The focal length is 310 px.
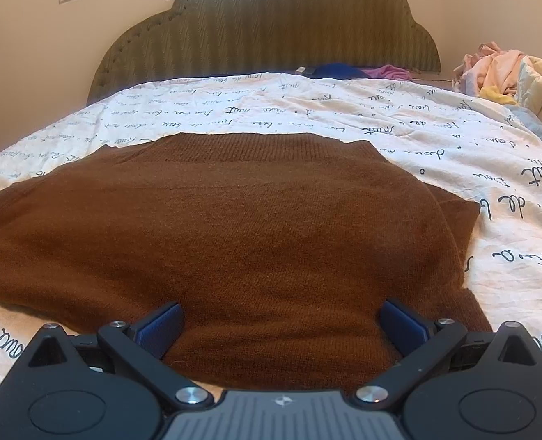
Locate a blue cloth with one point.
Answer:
[336, 70]

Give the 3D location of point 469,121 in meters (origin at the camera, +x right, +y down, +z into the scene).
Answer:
(0.277, -0.143, 0.350)

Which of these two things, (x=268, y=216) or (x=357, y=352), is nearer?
(x=357, y=352)

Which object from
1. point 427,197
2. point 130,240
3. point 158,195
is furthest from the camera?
point 158,195

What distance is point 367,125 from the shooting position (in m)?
0.385

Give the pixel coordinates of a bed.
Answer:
(513, 204)

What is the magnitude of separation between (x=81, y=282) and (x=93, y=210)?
78 mm

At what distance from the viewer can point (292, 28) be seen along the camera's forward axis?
3.912ft

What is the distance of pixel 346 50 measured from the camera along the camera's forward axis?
1366 mm

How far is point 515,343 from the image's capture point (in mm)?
66

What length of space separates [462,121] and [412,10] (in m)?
1.736

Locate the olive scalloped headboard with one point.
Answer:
(267, 28)

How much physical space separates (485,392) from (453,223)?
155 mm

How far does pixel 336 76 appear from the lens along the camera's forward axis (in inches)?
37.62

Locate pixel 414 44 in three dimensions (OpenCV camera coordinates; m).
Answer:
(0.891, -1.129, 1.549)

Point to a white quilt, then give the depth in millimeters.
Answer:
(246, 102), 500 millimeters

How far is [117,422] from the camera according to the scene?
0.140 feet

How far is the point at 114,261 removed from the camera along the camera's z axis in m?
0.161

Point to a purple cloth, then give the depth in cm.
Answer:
[388,71], 94.6 cm

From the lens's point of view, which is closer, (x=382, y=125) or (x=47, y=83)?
(x=382, y=125)

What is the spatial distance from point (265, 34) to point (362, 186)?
4.038 ft

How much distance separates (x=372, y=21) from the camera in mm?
1344

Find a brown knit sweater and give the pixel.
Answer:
(226, 225)
